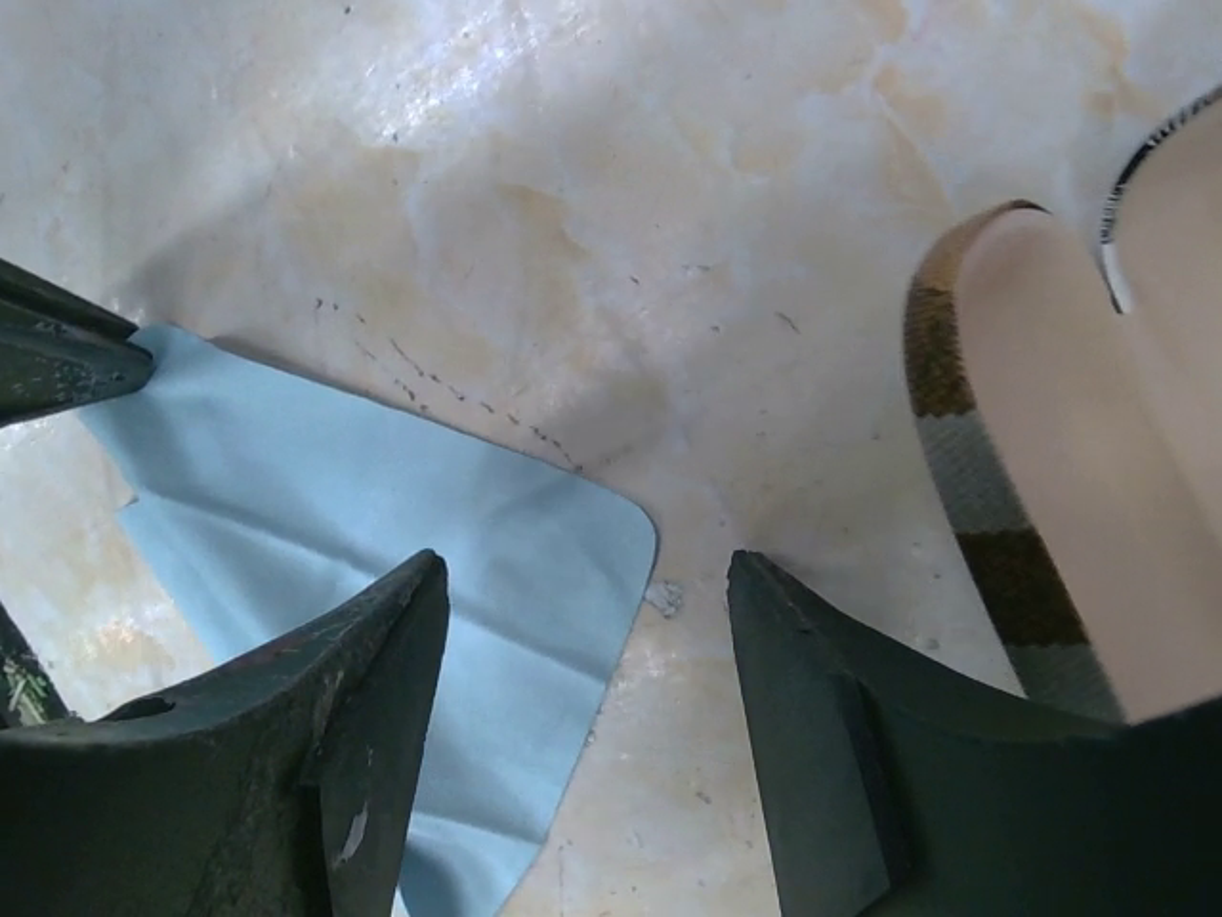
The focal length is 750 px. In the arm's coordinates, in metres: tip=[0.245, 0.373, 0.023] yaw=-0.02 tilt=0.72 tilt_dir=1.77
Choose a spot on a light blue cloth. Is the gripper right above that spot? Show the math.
Light blue cloth: at (287, 488)
Where the gripper would land: (601, 551)
Error right in the picture ≈ -0.074 m
Error up in the picture ≈ 0.010 m
Picture right, in the arm's axes = (cos(yaw), sin(yaw)) = (cos(-0.02), sin(-0.02)) = (1.000, -0.020)
Picture up, in the arm's axes = (-sin(yaw), cos(yaw)) = (0.020, 1.000)
Move = error right · picture right + error up · picture up = -0.074 · (1.000, -0.020) + 0.010 · (0.020, 1.000) = (-0.074, 0.011) m
Target = tip + move = (0.245, 0.373) + (-0.074, 0.011) = (0.171, 0.384) m
Length of the move = √((-0.074)² + 0.011²) = 0.075 m
Lined up (within 0.02 m)? 0.075 ≥ 0.02, so no
